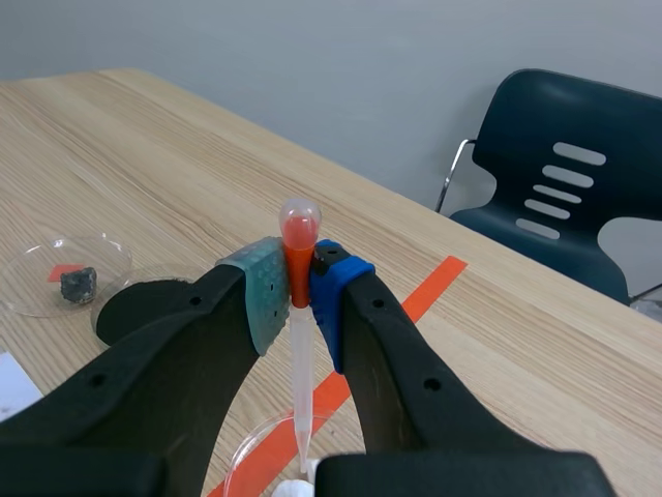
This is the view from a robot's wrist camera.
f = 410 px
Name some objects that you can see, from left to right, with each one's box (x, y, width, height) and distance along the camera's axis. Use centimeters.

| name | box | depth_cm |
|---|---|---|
| clear petri dish | [0, 233, 131, 84] | 30.0 |
| white paper | [0, 352, 42, 69] | 23.6 |
| dark gray rock | [60, 267, 37, 36] | 28.5 |
| clear petri dish | [90, 264, 118, 70] | 33.5 |
| clear petri dish | [223, 409, 142, 88] | 22.2 |
| dark blue plastic chair | [437, 69, 225, 234] | 84.9 |

